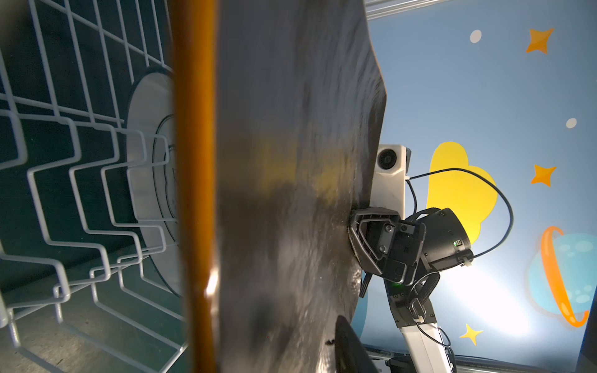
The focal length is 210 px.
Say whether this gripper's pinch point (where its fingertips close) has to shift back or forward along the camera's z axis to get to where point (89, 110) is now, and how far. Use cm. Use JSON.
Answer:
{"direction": "forward", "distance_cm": 11.4}

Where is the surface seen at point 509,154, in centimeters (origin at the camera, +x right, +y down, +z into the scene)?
(56.9, -13.2, 55.0)

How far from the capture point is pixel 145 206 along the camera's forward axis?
0.819 feet

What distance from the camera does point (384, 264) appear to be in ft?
0.685

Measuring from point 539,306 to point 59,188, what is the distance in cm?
106.8

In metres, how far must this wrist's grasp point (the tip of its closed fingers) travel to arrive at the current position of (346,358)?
0.031

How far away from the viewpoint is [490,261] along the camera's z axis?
61.6cm

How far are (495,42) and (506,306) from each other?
68.1 cm

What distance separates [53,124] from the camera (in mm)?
186

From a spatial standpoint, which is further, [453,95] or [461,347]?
[461,347]

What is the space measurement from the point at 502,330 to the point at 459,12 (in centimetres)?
85.1

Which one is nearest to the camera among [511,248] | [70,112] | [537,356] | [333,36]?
[333,36]

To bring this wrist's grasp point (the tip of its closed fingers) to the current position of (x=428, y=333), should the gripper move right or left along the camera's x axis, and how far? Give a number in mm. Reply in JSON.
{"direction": "right", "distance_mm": 191}

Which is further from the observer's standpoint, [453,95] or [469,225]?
[469,225]

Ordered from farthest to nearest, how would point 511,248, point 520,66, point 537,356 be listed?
point 537,356, point 511,248, point 520,66

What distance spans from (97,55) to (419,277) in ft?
1.442

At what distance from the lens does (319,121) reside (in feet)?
0.236

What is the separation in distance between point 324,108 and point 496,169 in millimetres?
731

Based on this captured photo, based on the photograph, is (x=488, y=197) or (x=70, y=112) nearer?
(x=70, y=112)

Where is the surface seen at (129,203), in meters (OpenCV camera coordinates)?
(-0.196, -0.005, 0.249)

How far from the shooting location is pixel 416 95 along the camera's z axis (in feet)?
1.867

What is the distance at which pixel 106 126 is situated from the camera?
22.3cm

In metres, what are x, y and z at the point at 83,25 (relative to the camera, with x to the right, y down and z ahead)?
(-0.206, -0.168, 0.206)

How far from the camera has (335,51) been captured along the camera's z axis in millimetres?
68

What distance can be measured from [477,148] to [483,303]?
44.3 centimetres

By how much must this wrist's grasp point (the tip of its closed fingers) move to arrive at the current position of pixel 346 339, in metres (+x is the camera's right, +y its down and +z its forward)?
(0.020, -0.006, -0.017)

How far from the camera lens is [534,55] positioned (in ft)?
1.626
